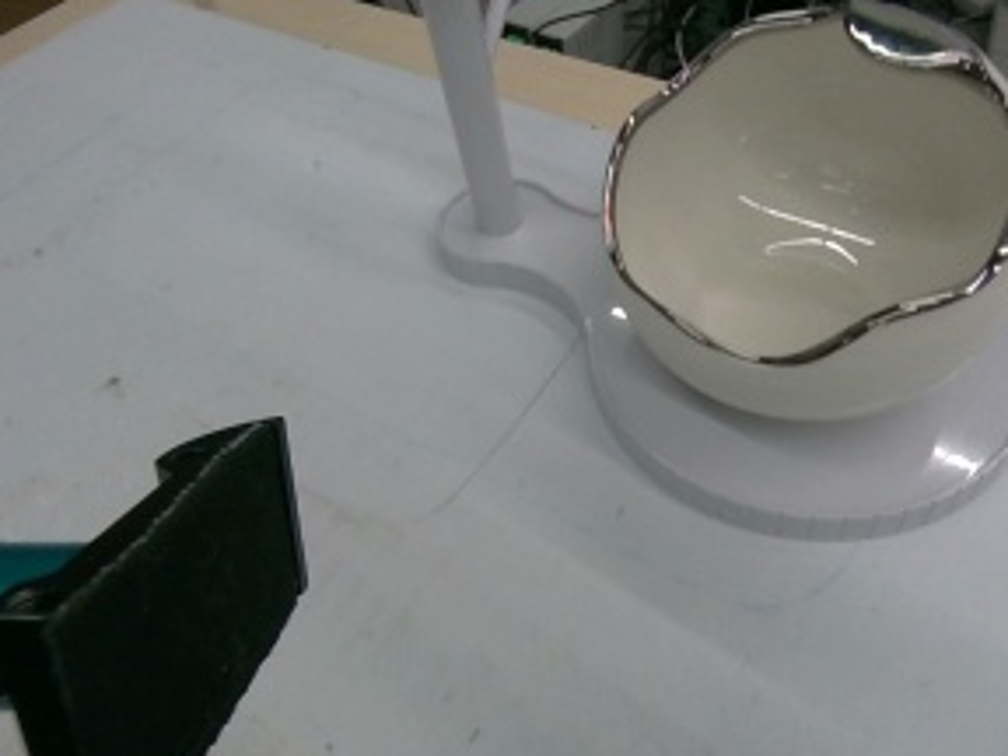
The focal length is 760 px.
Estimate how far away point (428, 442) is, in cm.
29.3
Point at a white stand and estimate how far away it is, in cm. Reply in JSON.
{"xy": [852, 477], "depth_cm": 25.2}
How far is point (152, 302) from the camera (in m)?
0.353
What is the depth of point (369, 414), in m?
0.304
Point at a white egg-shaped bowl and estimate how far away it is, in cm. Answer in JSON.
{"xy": [827, 180], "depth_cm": 28.5}
